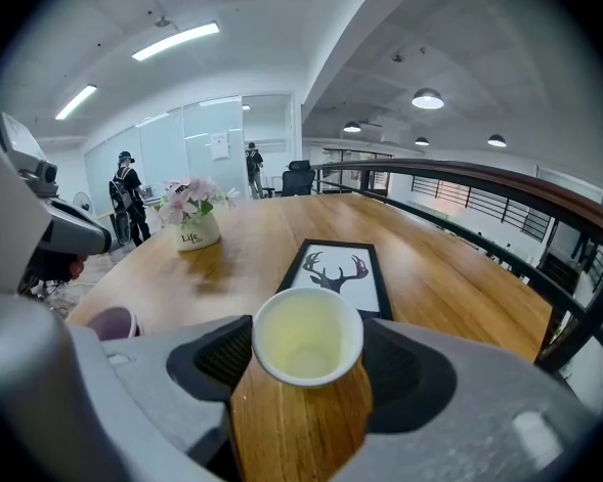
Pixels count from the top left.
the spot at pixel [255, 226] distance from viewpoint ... 474 mm
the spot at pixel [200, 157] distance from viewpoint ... 2357 mm
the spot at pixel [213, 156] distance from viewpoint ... 2405 mm
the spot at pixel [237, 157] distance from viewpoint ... 2506 mm
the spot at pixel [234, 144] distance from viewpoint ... 2407 mm
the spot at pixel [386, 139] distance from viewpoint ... 4057 mm
